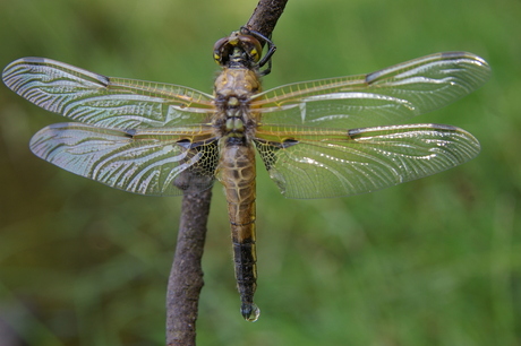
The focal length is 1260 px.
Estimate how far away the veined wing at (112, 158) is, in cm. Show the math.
Edges: (29, 143), (217, 165)
Physical size ≈ 3.1 cm
Size in the image = sqrt((217 - 29)^2 + (165 - 143)^2) = 189 px
Distance = focal length * physical size / size in the image = 1260 * 3.1 / 189 = 20.7 cm
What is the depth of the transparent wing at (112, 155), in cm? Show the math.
Edges: (29, 143), (217, 165)
Physical size ≈ 3.1 cm
Size in the image = sqrt((217 - 29)^2 + (165 - 143)^2) = 189 px
Distance = focal length * physical size / size in the image = 1260 * 3.1 / 189 = 20.7 cm
